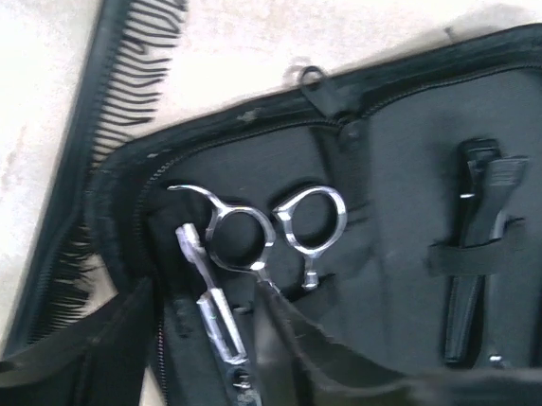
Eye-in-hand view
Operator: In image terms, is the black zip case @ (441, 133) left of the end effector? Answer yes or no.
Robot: No
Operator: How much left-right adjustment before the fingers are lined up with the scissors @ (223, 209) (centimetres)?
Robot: Right: 0.7 cm
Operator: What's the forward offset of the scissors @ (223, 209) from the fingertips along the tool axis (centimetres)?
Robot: 1.8 cm
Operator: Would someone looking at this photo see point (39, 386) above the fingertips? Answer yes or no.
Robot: No
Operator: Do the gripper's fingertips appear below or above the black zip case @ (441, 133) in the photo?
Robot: Below
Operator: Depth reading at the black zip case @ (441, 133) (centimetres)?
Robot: 15.8 cm
